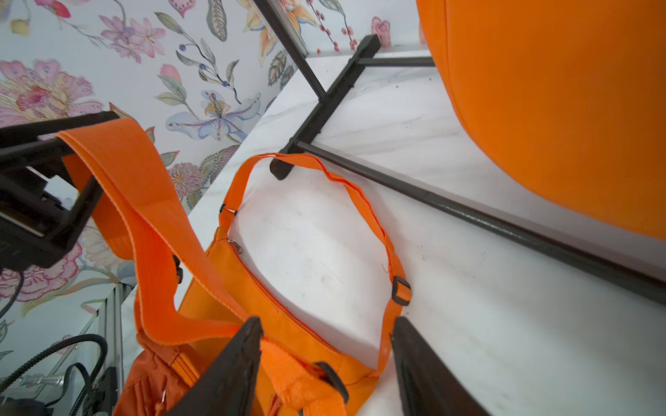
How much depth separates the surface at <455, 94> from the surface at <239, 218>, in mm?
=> 225 millimetres
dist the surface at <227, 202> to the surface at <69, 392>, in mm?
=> 417 millimetres
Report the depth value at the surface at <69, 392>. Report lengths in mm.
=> 410 millimetres
